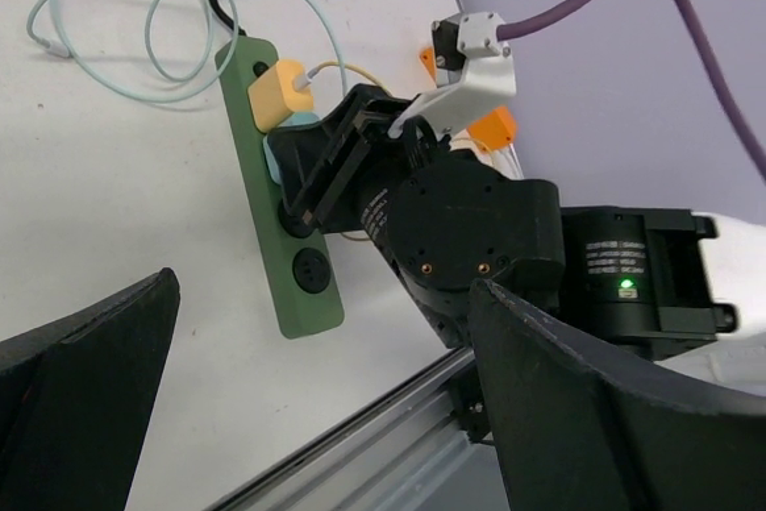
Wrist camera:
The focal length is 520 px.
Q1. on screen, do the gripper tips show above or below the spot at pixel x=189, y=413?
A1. Above

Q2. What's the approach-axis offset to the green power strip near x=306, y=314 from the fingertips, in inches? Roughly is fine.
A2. 5 in

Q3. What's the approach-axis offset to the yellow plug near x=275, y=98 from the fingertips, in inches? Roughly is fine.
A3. 9 in

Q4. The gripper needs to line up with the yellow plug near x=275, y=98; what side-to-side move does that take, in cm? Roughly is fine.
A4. Left: 5 cm

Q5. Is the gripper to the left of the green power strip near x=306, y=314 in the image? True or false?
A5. False

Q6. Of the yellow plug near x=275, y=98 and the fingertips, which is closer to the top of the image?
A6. The yellow plug near x=275, y=98

